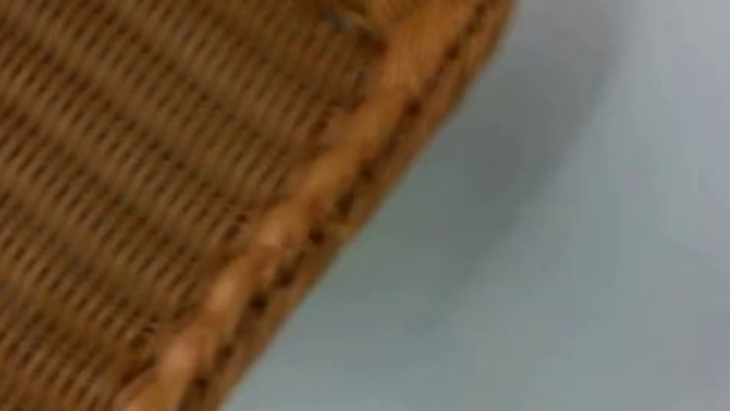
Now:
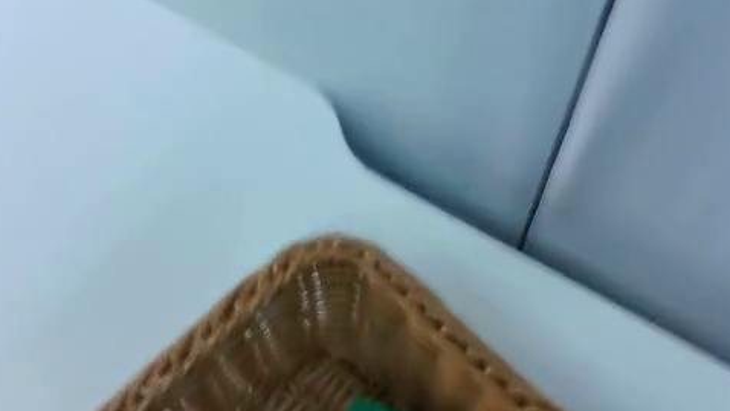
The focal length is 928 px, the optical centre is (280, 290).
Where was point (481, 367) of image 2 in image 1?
out of view
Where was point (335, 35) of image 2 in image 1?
out of view
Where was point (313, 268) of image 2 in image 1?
out of view
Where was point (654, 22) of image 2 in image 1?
out of view
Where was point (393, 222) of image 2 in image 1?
out of view
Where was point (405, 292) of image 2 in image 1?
out of view
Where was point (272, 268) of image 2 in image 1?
out of view
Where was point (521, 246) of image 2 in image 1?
out of view
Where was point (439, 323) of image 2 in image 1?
out of view
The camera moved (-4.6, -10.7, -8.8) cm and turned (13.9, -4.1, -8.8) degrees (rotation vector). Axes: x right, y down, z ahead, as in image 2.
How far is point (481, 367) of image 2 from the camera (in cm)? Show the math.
Match in image 1: out of view, so can't triangulate
Estimated depth ≈ 39.5 cm
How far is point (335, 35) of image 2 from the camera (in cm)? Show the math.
Match in image 1: out of view, so can't triangulate
Estimated depth ≈ 46.7 cm
